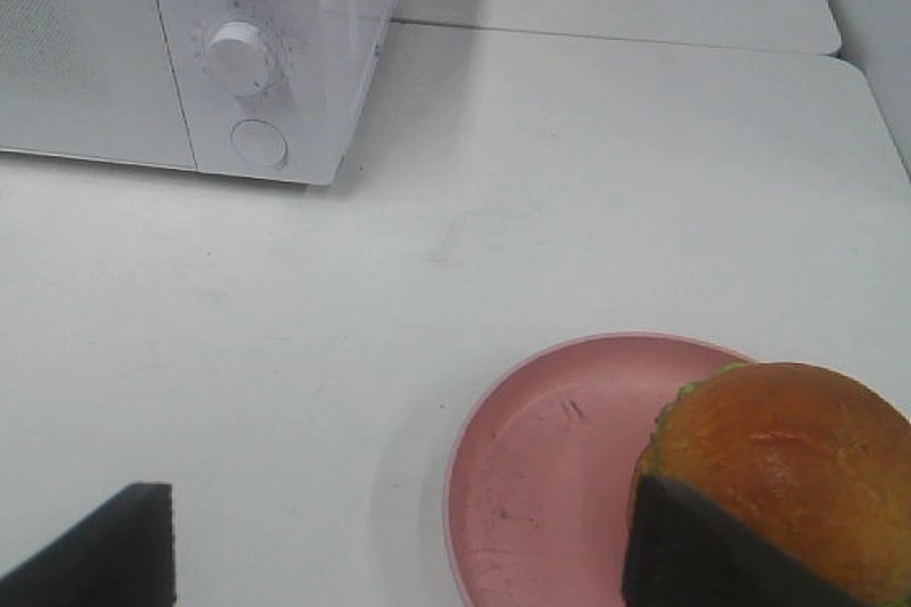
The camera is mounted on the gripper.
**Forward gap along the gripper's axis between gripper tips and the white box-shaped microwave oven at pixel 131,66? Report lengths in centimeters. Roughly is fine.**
40 centimeters in the pointing direction.

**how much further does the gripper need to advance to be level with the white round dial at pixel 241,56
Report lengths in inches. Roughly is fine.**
Still 14 inches.

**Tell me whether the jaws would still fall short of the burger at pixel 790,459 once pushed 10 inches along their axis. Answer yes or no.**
no

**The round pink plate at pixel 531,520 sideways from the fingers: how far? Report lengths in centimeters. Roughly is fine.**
Something like 7 centimeters right.

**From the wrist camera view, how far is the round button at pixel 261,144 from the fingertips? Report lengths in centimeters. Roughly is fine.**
About 42 centimeters straight-line.

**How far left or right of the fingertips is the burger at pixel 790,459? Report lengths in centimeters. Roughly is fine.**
Looks like 14 centimeters right.

